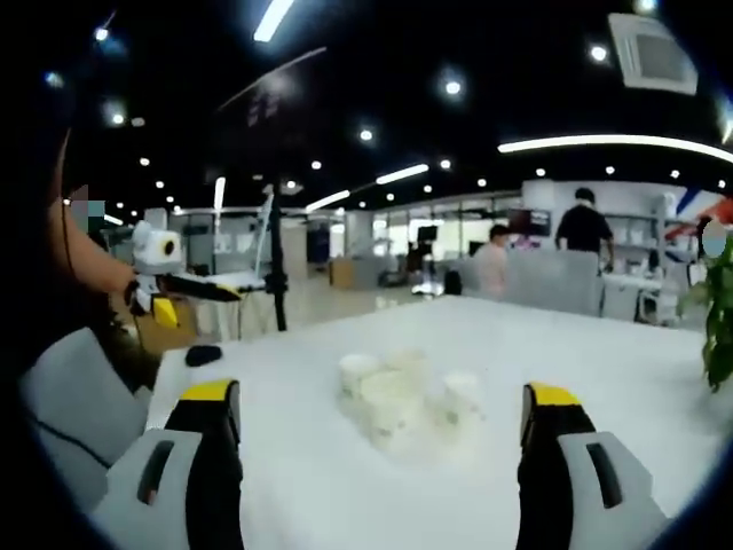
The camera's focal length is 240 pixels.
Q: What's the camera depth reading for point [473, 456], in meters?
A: 0.213 m.
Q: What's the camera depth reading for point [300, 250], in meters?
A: 5.895 m.
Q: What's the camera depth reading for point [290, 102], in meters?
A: 0.531 m.
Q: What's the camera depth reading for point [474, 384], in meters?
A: 0.255 m.
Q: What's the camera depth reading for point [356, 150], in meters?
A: 3.760 m.
